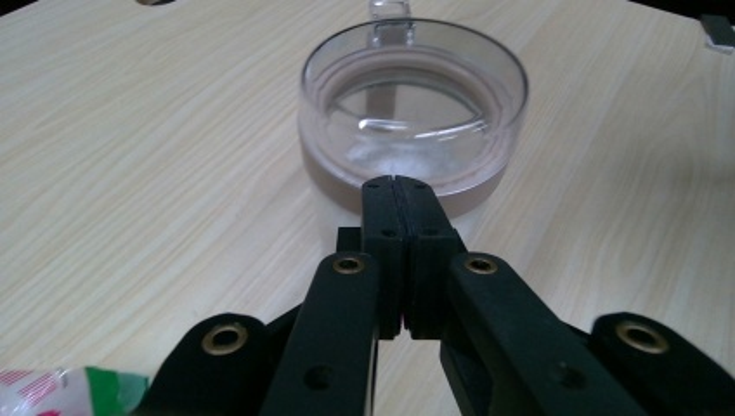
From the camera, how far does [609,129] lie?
0.264 meters

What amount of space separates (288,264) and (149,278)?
7.4 centimetres

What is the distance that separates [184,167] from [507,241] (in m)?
0.205

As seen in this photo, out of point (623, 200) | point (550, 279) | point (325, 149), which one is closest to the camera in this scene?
point (325, 149)

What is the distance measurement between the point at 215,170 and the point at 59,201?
0.309ft

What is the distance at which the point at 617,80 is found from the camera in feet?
0.963

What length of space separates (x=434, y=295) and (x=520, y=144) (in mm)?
205

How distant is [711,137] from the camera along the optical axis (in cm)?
26.0

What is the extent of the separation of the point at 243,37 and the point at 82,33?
0.144 m

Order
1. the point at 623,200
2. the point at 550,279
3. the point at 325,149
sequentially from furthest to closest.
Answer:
the point at 623,200
the point at 550,279
the point at 325,149

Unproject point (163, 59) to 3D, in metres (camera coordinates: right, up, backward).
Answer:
(-0.168, 0.123, -0.308)

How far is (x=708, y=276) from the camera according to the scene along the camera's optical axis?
0.202 meters

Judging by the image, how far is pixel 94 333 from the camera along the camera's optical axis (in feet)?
0.603

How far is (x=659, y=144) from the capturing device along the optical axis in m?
0.255

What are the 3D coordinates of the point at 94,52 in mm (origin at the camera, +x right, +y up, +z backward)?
(-230, 131, -314)

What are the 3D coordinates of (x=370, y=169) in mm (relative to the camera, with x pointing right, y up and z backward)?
(1, 11, -104)

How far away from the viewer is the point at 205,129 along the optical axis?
26.3cm

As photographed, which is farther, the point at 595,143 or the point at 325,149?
the point at 595,143

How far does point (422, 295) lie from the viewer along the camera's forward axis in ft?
0.264

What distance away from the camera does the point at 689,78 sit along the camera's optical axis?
0.296m

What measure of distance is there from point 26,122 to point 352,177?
297mm

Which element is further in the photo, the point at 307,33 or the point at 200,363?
the point at 307,33

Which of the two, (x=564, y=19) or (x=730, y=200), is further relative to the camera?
(x=564, y=19)
